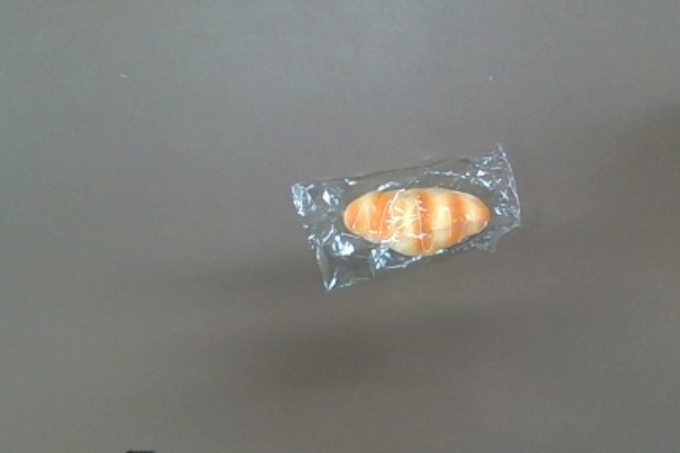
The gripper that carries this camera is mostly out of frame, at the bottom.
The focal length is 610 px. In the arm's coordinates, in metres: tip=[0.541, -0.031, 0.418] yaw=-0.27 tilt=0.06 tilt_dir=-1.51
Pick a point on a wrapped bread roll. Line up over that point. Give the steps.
Wrapped bread roll: at (412, 215)
Where the gripper would land: (352, 197)
Gap right in the image ≈ 0.055 m
Gap up in the image ≈ -0.016 m
Image right, in the arm's axes = (cos(yaw), sin(yaw)) = (cos(-0.27), sin(-0.27)) = (0.964, -0.267)
Image up, in the arm's axes = (-sin(yaw), cos(yaw)) = (0.267, 0.964)
Move = gap right × image right + gap up × image up = 0.055 × (0.964, -0.267) + (-0.016) × (0.267, 0.964) = (0.049, -0.030) m
Goal = tip + move = (0.541, -0.031) + (0.049, -0.030) = (0.590, -0.061) m
Length of the move = √(0.049² + (-0.030)²) = 0.057 m
Lined up before the move (within 0.02 m)? 0.057 ≥ 0.02, so no
